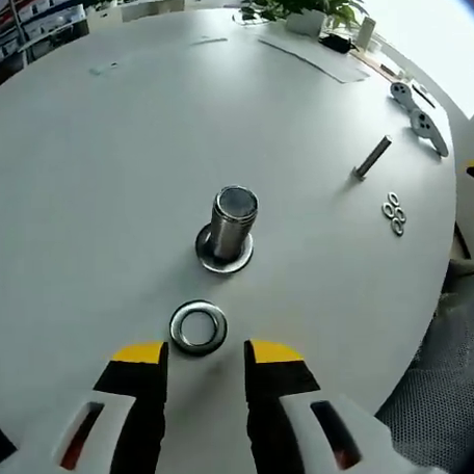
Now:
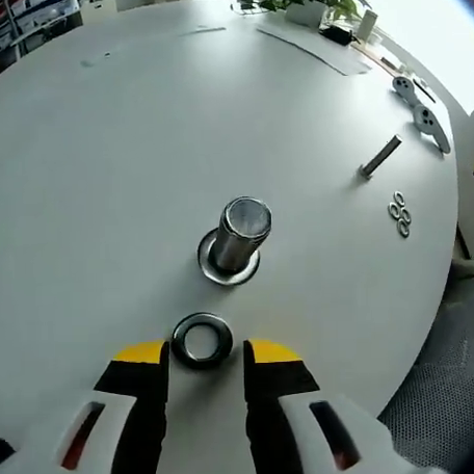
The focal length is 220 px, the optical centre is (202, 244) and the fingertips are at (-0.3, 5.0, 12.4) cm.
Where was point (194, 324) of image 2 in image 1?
[190, 311]
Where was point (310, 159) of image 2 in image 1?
[305, 163]
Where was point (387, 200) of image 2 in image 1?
[381, 200]
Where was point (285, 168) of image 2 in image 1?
[281, 171]
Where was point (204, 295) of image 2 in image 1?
[201, 284]
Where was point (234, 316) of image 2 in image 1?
[229, 304]
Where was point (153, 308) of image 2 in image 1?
[152, 296]
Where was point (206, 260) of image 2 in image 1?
[203, 251]
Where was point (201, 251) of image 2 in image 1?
[198, 243]
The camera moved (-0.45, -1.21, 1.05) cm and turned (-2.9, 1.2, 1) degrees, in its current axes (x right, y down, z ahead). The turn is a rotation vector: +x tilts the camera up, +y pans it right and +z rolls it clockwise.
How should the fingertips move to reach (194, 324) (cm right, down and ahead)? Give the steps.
Match in image 1: (190, 311)
Lens distortion: small
With the camera's turn undone = (190, 311) rotated by (2.9, -1.2, -1) degrees = (187, 299)
Disparity in y = 299 - 324 = -25 px
Pixels from centre = 299 - 244 = 55 px
Depth = (focal length × move down - pixels from centre × move ahead) / disparity = (220 × (-1.21) - 55 × 1.05) / (-25) = (-266.2 - 57.75) / (-25) = -323.95 / (-25) = 13.0 cm
Right of the camera ≈ -0.5 cm
Down from the camera ≈ 4.9 cm
From the fingertips = (right, down, depth) - fingertips = (-0.5, 4.9, 13.0) - (-0.3, 5.0, 12.4) = (-0.2, -0.1, 0.6) cm
Between the fingers? maybe
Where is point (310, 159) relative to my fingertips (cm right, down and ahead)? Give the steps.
Match in image 1: (305, 163)
Lens distortion: too large to triangulate
Estimated depth ≈ 17.1 cm
Right of the camera ≈ 9.7 cm
Down from the camera ≈ -7.7 cm
From the fingertips = (right, down, depth) - fingertips = (9.7, -7.7, 17.1) - (-0.3, 5.0, 12.4) = (10.0, -12.7, 4.7) cm
Between the fingers? no
